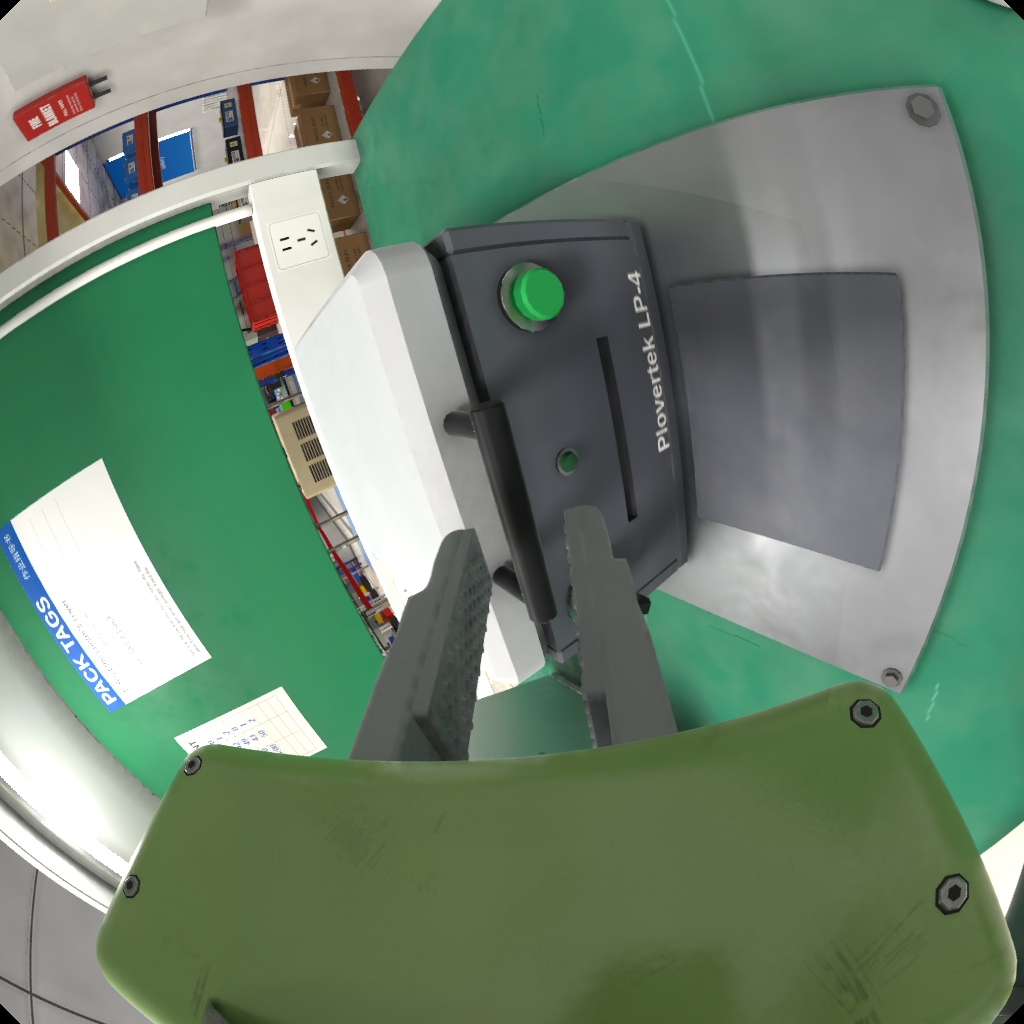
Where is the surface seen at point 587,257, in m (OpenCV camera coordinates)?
(0.035, -0.119, 0.174)

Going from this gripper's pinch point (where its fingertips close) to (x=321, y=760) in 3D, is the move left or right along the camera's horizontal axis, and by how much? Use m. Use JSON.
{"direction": "left", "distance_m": 0.032}

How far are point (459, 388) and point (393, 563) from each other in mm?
195

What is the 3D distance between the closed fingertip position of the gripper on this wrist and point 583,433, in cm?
7.1

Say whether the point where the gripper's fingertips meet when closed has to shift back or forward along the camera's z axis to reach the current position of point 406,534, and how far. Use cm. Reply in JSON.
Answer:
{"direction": "forward", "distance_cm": 8.4}

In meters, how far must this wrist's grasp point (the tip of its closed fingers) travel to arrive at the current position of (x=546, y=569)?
0.021

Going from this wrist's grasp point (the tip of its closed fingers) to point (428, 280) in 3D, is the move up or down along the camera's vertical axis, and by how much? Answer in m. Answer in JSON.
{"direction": "up", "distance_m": 0.089}

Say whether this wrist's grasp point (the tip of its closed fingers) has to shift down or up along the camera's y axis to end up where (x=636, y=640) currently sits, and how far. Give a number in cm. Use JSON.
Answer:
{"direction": "down", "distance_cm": 1.8}

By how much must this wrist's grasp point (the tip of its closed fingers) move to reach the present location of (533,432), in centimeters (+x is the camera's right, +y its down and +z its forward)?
(0.4, -3.9, 3.4)

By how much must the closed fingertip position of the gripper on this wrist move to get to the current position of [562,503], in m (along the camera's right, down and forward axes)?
(0.018, -0.009, 0.052)

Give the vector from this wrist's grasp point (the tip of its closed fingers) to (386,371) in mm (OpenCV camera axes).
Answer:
(-51, -57, 0)

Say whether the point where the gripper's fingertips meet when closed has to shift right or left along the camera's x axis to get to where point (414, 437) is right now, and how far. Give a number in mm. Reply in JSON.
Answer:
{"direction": "left", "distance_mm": 42}

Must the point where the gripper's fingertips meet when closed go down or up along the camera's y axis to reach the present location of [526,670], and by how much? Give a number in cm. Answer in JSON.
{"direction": "down", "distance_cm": 7.7}

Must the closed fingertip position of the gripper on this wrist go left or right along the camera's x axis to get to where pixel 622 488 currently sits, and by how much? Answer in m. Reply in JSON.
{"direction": "right", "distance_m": 0.053}

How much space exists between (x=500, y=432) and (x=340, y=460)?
0.236 meters

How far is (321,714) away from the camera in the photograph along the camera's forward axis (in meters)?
0.574

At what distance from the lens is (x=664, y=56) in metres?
0.119

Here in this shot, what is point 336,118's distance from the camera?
1.502 m

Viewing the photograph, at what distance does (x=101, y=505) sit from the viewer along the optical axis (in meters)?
0.346

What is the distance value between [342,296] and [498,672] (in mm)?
192
